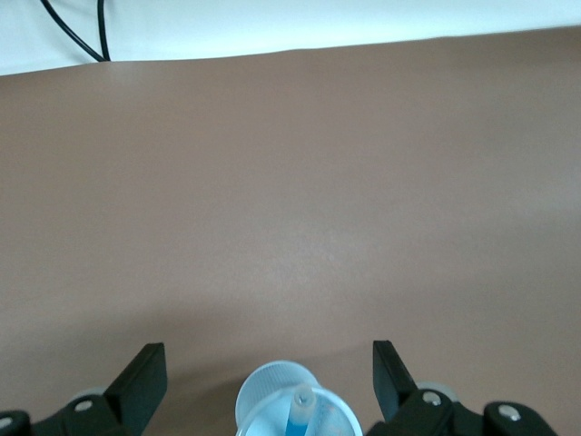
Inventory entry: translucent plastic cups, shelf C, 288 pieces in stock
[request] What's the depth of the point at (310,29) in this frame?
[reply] That's 40.3 centimeters.
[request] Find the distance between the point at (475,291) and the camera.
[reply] It's roughly 37.8 centimeters from the lens.
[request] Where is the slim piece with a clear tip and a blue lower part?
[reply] It is inside the pale, see-through round container.
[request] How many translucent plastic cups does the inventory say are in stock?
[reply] The inventory lists 288 pieces in stock.
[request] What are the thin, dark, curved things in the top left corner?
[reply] They look like black cables.
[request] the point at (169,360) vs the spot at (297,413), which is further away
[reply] It's the point at (169,360).
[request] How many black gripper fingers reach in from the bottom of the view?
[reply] There are two black gripper fingers.
